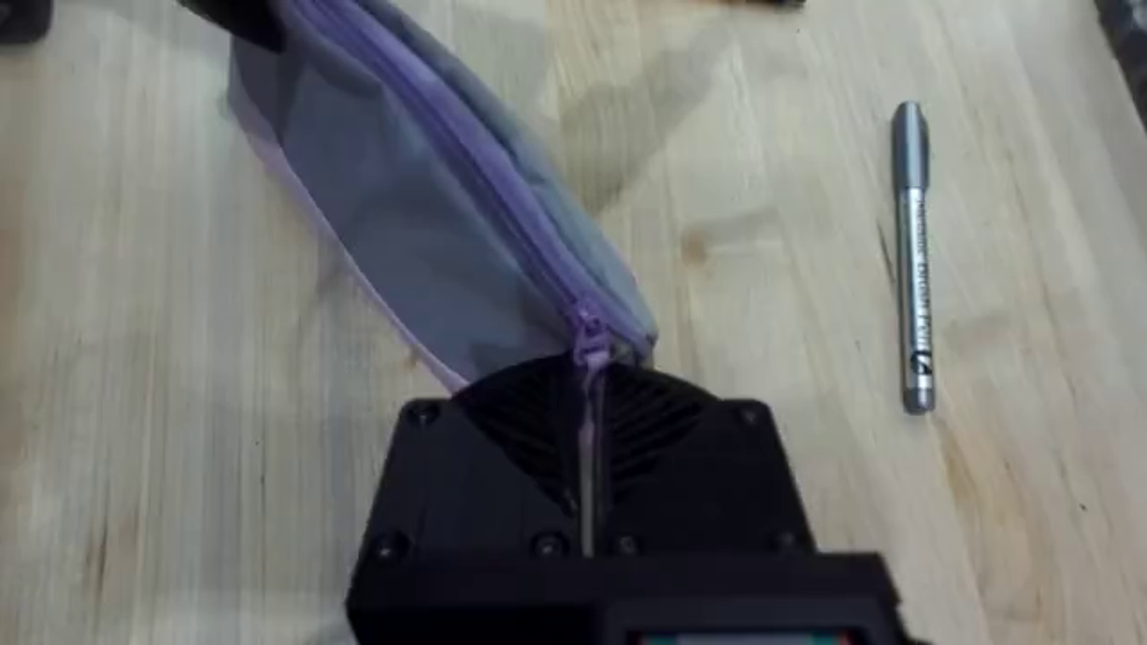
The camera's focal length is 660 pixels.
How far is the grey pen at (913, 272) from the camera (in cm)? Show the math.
Actual size ≈ 14.3 cm
Endpoints: (909, 102), (917, 412)
Apparent size = √((917 - 909)² + (412 - 102)²) = 310 px
Distance = focal length × actual size / apparent size = 660 × 14.3 / 310 = 30.4 cm
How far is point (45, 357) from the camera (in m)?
0.276
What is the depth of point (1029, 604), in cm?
25.3
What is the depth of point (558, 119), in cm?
31.0
